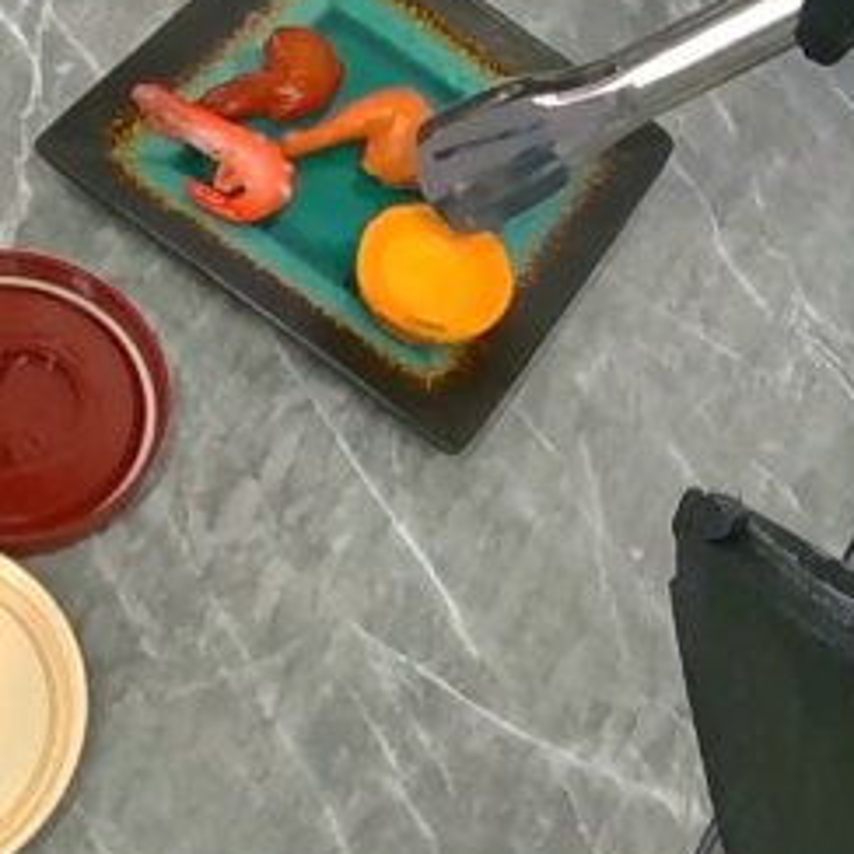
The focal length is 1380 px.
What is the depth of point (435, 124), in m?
0.52
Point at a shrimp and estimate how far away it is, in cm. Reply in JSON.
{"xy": [253, 176], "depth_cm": 56.0}
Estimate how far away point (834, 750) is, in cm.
10.2
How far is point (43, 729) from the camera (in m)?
0.45
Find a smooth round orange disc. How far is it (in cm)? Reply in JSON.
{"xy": [432, 281], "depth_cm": 53.4}
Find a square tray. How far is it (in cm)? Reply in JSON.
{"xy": [400, 26], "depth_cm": 63.1}
